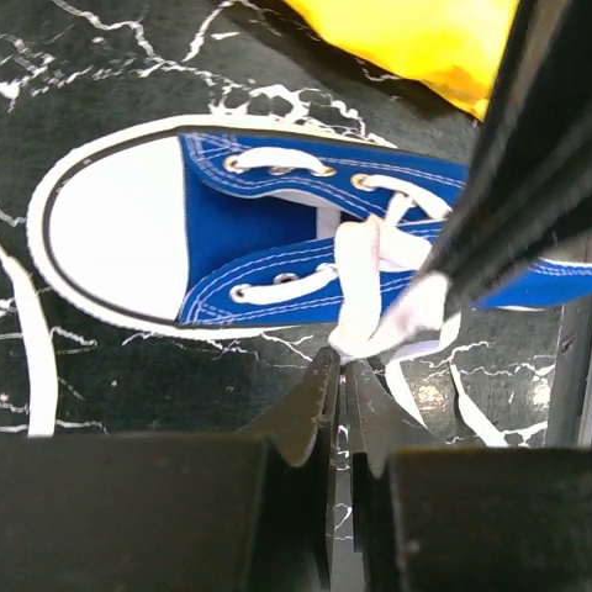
estimated width of the white rubber toe cap located at (116, 225) (inches):
1.8
depth reading for the white rubber toe cap located at (116, 225) (inches):
6.7
3D dist the yellow cloth located at (444, 43) to the white rubber toe cap located at (116, 225) (inches):
5.9
